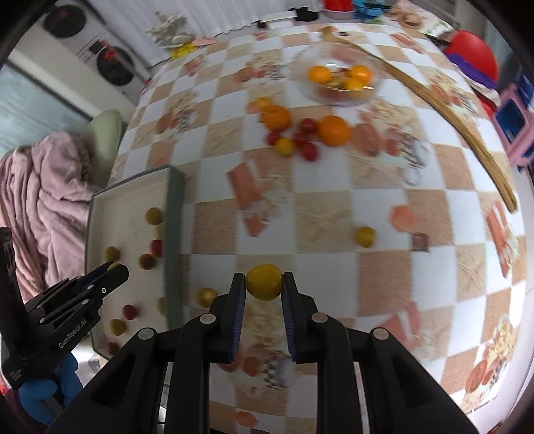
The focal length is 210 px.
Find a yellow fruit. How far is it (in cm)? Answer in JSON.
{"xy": [264, 279], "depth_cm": 10.7}
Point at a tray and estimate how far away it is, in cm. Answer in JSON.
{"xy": [117, 223], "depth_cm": 28.9}
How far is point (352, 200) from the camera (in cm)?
20.1
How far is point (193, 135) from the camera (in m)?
0.290
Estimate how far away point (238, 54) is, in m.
0.323
